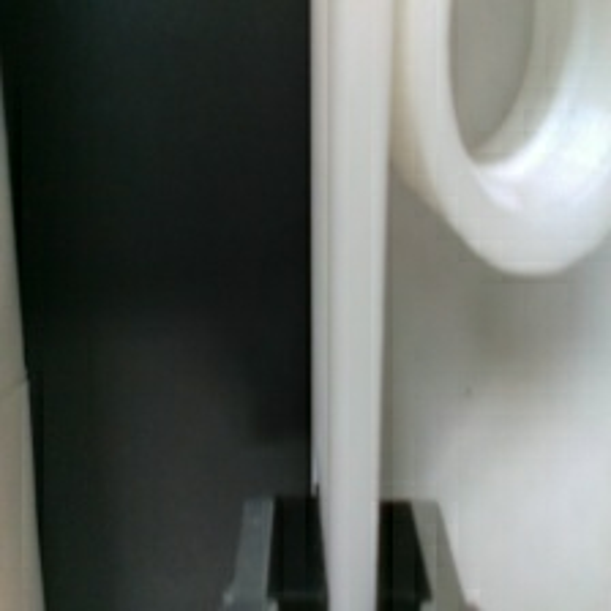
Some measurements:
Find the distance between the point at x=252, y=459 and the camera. approx. 96 millimeters
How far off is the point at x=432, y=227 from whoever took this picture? approx. 76 millimeters
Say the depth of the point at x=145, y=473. approx. 95 millimeters
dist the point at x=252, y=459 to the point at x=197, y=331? approx. 20 millimeters
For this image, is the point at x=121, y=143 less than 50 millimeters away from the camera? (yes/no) no
